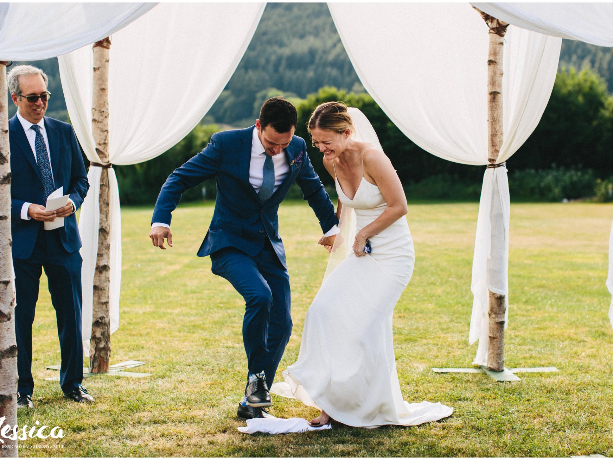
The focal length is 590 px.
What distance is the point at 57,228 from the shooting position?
12.6 feet

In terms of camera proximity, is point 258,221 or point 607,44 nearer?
point 607,44

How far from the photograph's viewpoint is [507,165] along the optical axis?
38489 mm

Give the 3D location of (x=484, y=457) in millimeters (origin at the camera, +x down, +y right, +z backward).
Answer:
(1209, 949, -3140)

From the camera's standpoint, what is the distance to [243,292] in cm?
351

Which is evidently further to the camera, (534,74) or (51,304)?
(51,304)

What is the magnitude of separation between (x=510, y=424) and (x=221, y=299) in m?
5.32

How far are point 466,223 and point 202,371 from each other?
1616cm

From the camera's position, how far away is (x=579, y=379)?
174 inches

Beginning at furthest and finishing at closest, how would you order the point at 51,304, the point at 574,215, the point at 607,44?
the point at 574,215 > the point at 51,304 > the point at 607,44

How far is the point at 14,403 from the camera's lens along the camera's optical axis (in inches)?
113

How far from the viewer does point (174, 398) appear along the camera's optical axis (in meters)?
4.04

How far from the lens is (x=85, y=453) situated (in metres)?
3.14

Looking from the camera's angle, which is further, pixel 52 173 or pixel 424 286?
pixel 424 286

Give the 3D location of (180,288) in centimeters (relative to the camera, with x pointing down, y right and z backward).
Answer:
(92, -199, -933)

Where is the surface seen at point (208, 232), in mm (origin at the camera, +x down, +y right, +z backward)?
(14, -646, -3891)

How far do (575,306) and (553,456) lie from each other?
4854 mm

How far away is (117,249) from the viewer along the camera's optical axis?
482cm

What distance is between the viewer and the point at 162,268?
1149cm

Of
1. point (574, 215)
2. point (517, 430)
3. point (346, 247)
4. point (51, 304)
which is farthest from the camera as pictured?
point (574, 215)

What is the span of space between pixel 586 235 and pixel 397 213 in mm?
14111

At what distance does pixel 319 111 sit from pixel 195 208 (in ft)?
86.7

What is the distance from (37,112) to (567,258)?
1094cm
